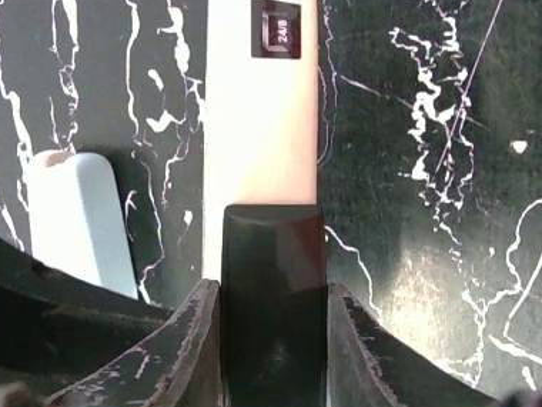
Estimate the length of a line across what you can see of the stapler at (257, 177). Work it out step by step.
Real span ~ 2.7 cm
Edges: (204, 177), (315, 177)
Span in pixels = 315 - 204 = 111 px
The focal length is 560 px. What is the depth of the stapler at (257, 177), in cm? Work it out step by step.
Depth = focal length * real span / span in pixels = 560 * 2.7 / 111 = 13.6 cm
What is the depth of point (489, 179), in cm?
20.3
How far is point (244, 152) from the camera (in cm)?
13.6
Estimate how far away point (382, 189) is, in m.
0.22
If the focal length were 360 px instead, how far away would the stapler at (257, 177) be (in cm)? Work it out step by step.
Depth = focal length * real span / span in pixels = 360 * 2.7 / 111 = 8.8 cm
